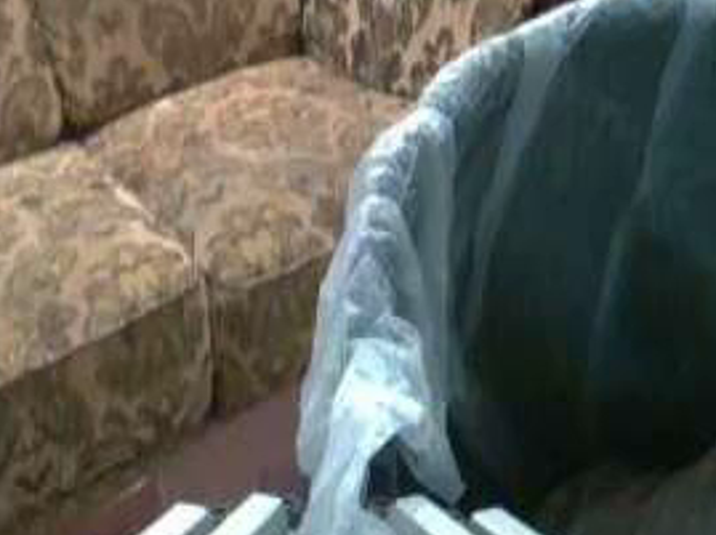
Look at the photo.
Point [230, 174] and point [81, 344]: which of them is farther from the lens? Point [230, 174] is farther.
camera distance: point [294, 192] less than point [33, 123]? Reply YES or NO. YES
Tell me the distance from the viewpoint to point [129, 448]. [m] It's roughly 1.20m from the lens.
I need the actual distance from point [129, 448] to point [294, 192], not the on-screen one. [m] approx 0.39m
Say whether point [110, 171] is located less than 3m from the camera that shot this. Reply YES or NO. YES
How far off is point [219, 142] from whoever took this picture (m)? Looks like 1.52m.
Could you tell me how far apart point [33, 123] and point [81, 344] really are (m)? My estimate is 0.63m.
